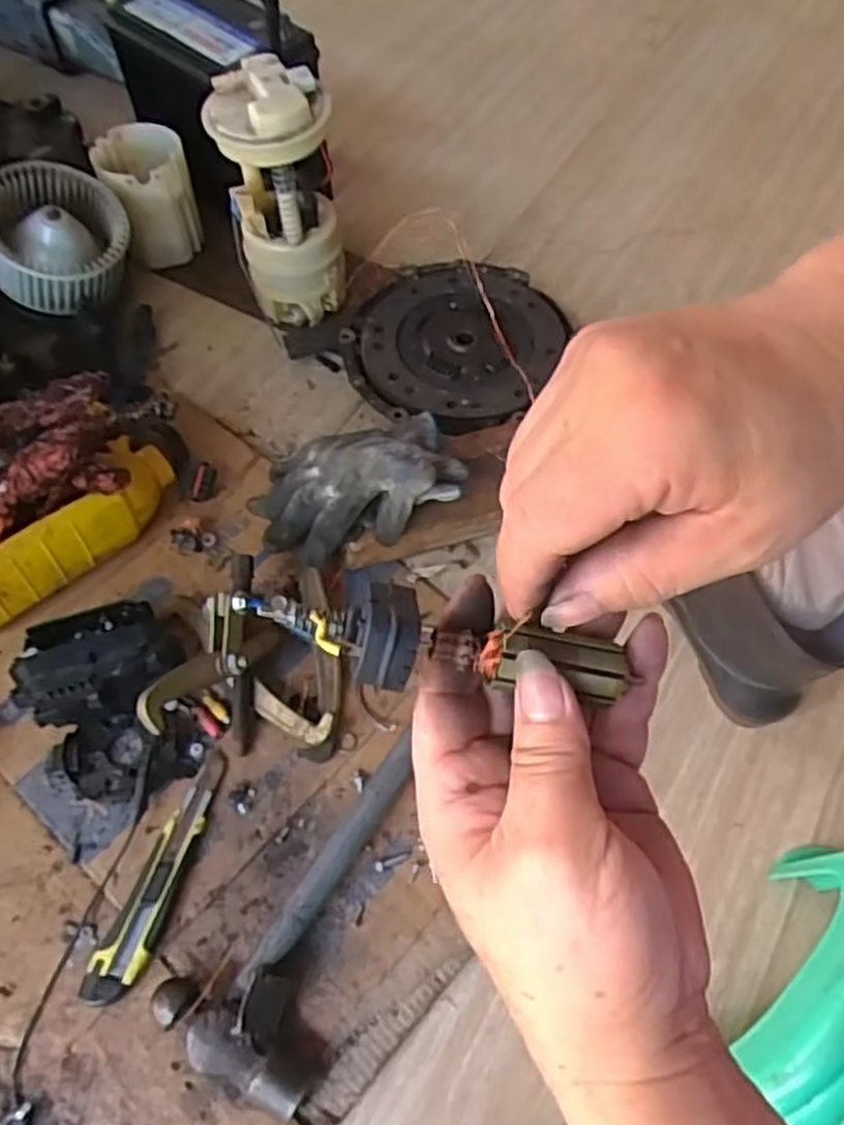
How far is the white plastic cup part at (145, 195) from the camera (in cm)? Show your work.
Edges: (121, 124), (188, 263)
True span across the view ≈ 18.4 cm
Span in the image = √((188 − 121)² + (263 − 124)²) = 154 px
Focal length ≈ 820 px
Depth = focal length × true span ÷ span in the image = 820 × 18.4 ÷ 154 = 98.0 cm
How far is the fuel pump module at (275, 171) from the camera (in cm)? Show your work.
Edges: (260, 53), (285, 327)
True span across the view ≈ 29.0 cm
Span in the image = √((285 − 260)² + (327 − 53)²) = 275 px
Depth = focal length × true span ÷ span in the image = 820 × 29.0 ÷ 275 = 86.5 cm
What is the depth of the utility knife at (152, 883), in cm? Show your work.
Edges: (227, 758), (88, 1005)
True span across the view ≈ 21.8 cm
Span in the image = √((227 − 88)² + (1005 − 758)²) = 283 px
Depth = focal length × true span ÷ span in the image = 820 × 21.8 ÷ 283 = 63.2 cm
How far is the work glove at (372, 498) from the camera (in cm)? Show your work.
Edges: (262, 538), (466, 467)
True span across the view ≈ 19.7 cm
Span in the image = √((466 − 262)² + (538 − 467)²) = 216 px
Depth = focal length × true span ÷ span in the image = 820 × 19.7 ÷ 216 = 74.8 cm
